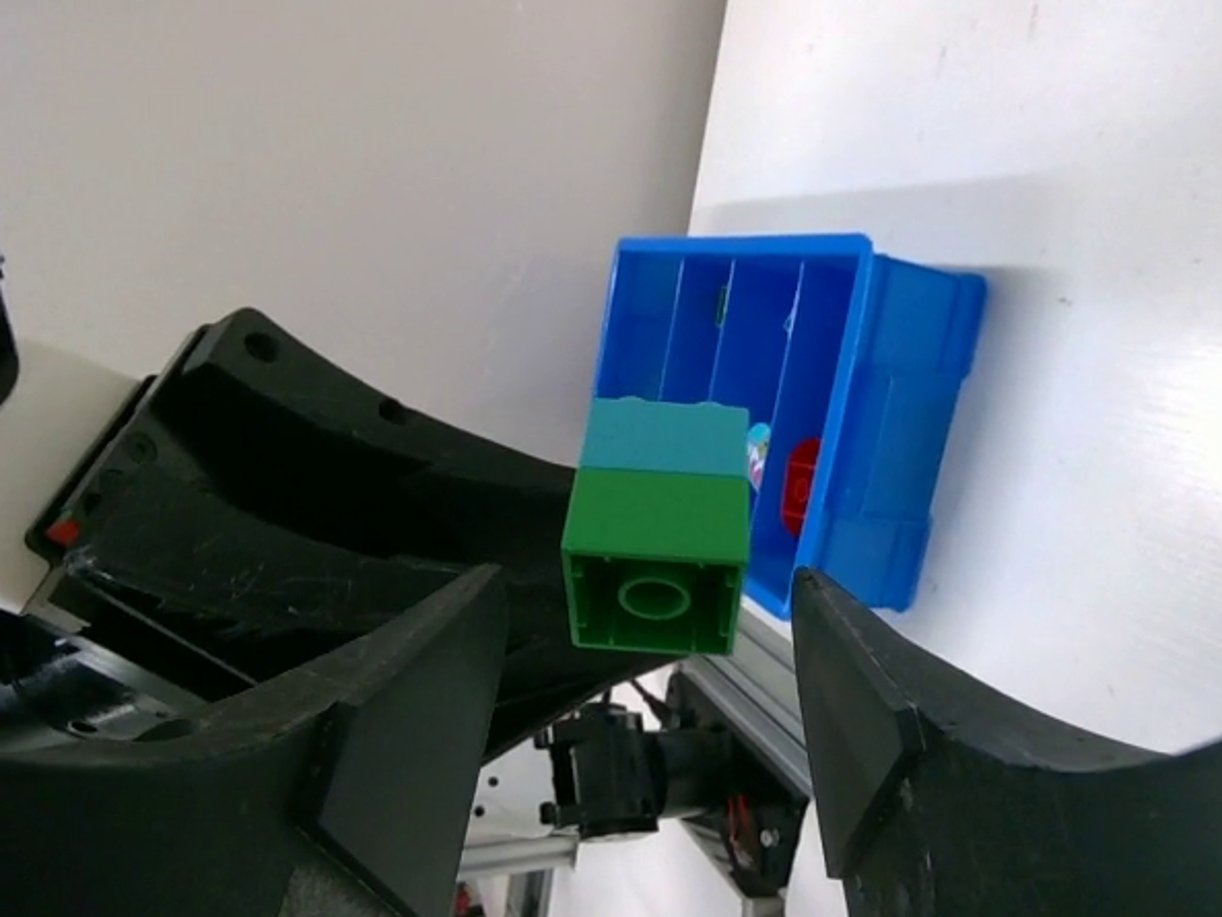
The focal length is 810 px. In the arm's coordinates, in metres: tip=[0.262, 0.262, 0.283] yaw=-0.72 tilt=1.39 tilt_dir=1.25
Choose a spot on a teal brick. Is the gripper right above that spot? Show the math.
Teal brick: at (633, 435)
Going straight down, the gripper lands at: (645, 586)
Error right in the picture: about 0.003 m
Error up in the picture: about 0.027 m
Picture right, in the arm's axes = (cos(yaw), sin(yaw)) = (cos(-0.72), sin(-0.72)) = (0.752, -0.659)
Picture up, in the arm's axes = (-sin(yaw), cos(yaw)) = (0.659, 0.752)
Move = error right * picture right + error up * picture up = 0.003 * (0.752, -0.659) + 0.027 * (0.659, 0.752) = (0.020, 0.018) m
Target = tip + move = (0.262, 0.262) + (0.020, 0.018) = (0.282, 0.280) m
Length of the move = sqrt(0.020^2 + 0.018^2) = 0.027 m
Lined up (within 0.02 m)? 0.027 >= 0.02, so no
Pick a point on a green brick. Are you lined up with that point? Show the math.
Green brick: at (656, 540)
Going straight down, the gripper lands at: (645, 586)
Error right in the picture: about 0.014 m
Error up in the picture: about 0.005 m
Picture right, in the arm's axes = (cos(yaw), sin(yaw)) = (cos(-0.72), sin(-0.72)) = (0.752, -0.659)
Picture up, in the arm's axes = (-sin(yaw), cos(yaw)) = (0.659, 0.752)
Move = error right * picture right + error up * picture up = 0.014 * (0.752, -0.659) + 0.005 * (0.659, 0.752) = (0.014, -0.005) m
Target = tip + move = (0.262, 0.262) + (0.014, -0.005) = (0.276, 0.257) m
Length of the move = sqrt(0.014^2 + (-0.005)^2) = 0.015 m
Lined up (within 0.02 m)? 0.015 < 0.02, so yes
